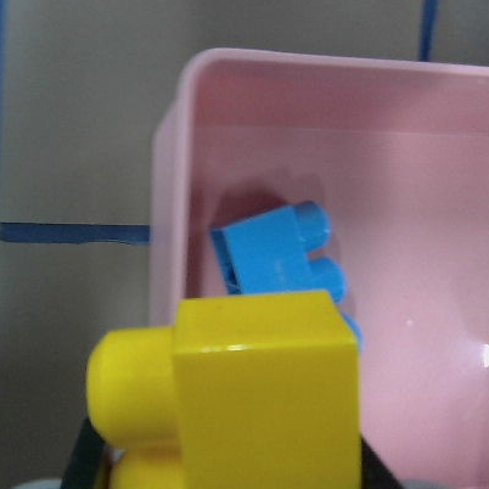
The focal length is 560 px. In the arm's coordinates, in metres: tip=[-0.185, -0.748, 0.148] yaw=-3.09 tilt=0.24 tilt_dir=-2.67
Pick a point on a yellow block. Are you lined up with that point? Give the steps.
Yellow block: pixel (262, 419)
Spot straight below the gripper: (223, 439)
Error right in the image ≈ -0.003 m
Error up in the image ≈ 0.019 m
Image right, in the arm's axes = (cos(yaw), sin(yaw)) = (cos(-3.09), sin(-3.09)) = (-0.999, -0.052)
Image up, in the arm's axes = (-sin(yaw), cos(yaw)) = (0.052, -0.999)
Move = error right · image right + error up · image up = -0.003 · (-0.999, -0.052) + 0.019 · (0.052, -0.999) = (0.004, -0.019) m
New position = tip + move = (-0.185, -0.748) + (0.004, -0.019) = (-0.181, -0.767) m
Distance to move = √(0.004² + (-0.019)²) = 0.019 m
Lined up (within 0.02 m)? 0.019 < 0.02, so yes
